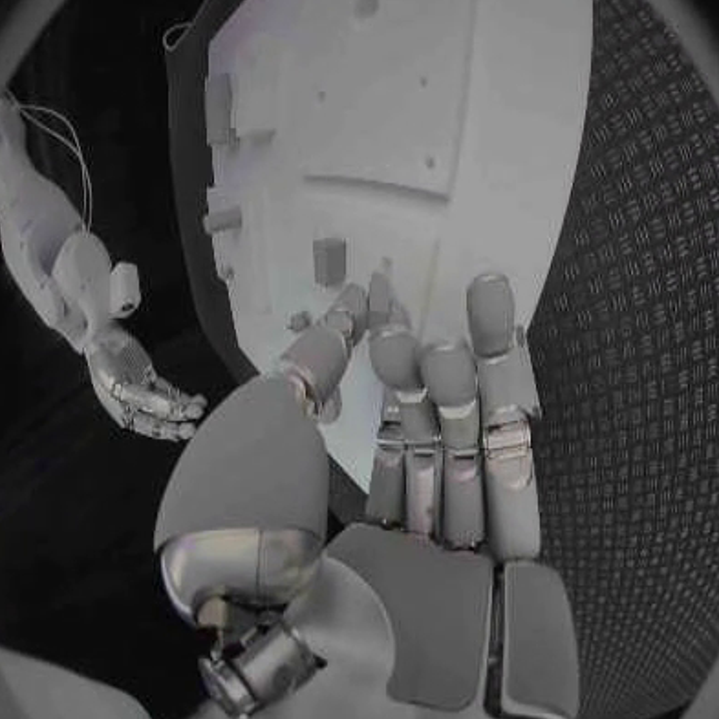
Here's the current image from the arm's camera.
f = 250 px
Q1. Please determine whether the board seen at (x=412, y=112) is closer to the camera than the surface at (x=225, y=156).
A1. Yes.

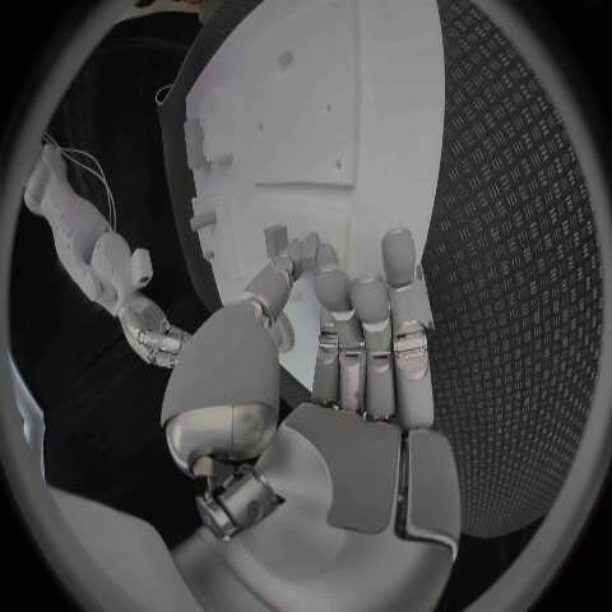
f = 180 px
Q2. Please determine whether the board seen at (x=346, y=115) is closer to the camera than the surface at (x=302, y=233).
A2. Yes.

